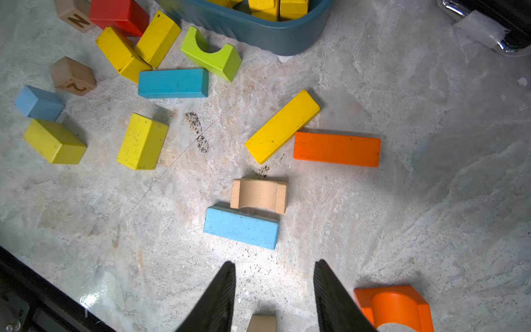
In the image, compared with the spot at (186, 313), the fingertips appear higher.
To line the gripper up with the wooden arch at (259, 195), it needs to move 1.2 cm to the left.
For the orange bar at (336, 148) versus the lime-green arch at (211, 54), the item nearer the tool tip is the orange bar.
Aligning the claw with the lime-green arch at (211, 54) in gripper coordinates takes 6.7 cm to the left and 9.7 cm up.
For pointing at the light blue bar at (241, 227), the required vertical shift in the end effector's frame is down.
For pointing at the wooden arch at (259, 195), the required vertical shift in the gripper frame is down.
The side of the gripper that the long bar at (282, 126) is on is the right.
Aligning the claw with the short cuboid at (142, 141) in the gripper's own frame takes 15.0 cm to the left and 1.2 cm up.
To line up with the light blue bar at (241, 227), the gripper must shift left.
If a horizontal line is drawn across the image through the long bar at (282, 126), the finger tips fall below it.
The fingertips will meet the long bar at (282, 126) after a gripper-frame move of 1.5 cm to the right, 2.9 cm up and 14.5 cm forward.
